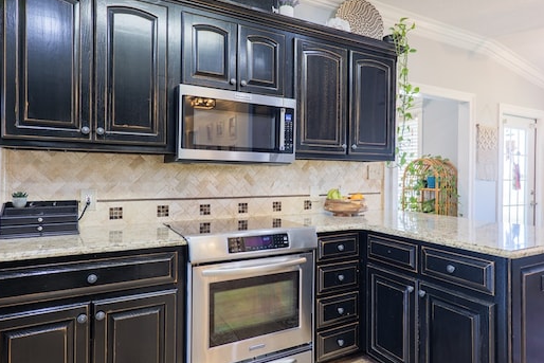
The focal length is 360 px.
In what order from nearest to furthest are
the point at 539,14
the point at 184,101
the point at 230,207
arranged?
the point at 184,101 < the point at 230,207 < the point at 539,14

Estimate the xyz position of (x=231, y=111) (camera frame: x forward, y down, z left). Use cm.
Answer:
(220, -43, 25)

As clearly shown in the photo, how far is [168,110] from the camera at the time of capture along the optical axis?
2081 millimetres

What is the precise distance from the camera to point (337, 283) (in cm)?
237

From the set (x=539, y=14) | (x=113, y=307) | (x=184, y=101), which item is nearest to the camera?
(x=113, y=307)

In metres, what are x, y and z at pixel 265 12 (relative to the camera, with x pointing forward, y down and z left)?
(2.32, -1.10, 0.04)

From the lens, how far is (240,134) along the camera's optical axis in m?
2.24

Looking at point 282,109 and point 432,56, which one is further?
point 432,56

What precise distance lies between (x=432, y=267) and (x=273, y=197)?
1270mm

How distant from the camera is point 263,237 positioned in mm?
1999

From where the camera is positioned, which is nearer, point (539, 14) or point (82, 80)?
point (82, 80)

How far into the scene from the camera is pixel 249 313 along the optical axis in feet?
6.62

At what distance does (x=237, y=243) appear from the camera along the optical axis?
1920mm

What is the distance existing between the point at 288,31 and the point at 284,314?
6.03ft

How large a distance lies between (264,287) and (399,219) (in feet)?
3.91

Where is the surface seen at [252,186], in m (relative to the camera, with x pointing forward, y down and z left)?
(2.75, 0.04, 0.15)

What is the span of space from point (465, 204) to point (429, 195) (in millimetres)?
448

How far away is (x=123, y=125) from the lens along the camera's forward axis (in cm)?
197

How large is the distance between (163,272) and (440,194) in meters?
3.37

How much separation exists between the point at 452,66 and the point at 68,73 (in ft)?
11.7

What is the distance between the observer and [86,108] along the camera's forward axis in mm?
1874

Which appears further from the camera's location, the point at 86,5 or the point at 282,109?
the point at 282,109

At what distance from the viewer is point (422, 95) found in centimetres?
358
